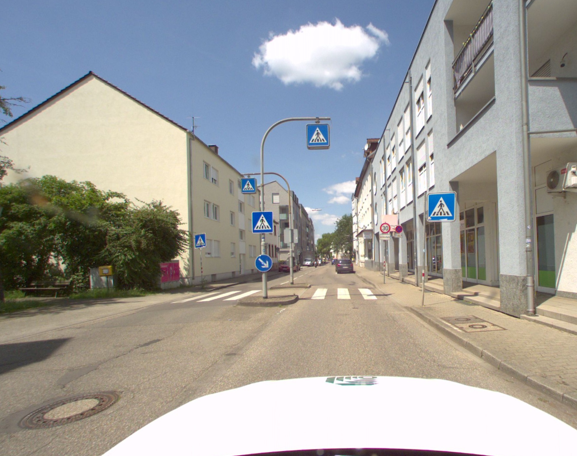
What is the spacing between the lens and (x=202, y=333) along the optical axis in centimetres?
699

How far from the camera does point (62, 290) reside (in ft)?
57.2

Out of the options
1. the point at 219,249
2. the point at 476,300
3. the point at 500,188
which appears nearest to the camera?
the point at 500,188

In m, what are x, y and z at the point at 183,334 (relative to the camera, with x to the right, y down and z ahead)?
(-2.14, 2.23, 6.98)

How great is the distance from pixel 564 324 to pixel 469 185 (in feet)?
21.5

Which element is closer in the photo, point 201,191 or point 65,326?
point 65,326

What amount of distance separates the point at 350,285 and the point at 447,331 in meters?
11.9

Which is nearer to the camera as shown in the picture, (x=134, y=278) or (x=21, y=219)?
(x=134, y=278)

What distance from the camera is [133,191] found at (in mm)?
22043

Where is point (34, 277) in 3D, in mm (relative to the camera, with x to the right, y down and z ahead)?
(-12802, 2664, 18906)

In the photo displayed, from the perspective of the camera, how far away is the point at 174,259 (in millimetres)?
21329

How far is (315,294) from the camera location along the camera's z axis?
43.8 feet

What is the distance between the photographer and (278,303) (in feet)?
34.2

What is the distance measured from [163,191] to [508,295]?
796 inches

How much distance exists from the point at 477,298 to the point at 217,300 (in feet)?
30.3

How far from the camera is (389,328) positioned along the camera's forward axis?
640 cm

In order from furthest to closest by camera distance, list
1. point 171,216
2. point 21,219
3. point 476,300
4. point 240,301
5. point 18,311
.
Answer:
point 21,219, point 171,216, point 18,311, point 240,301, point 476,300

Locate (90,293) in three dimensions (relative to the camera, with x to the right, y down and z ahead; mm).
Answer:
(-8980, 3129, 16512)

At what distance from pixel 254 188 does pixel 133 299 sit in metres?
7.73

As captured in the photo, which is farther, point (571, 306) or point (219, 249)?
point (219, 249)

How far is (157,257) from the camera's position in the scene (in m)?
17.5

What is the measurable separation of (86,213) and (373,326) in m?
16.9

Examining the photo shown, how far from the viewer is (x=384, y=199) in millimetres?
24335
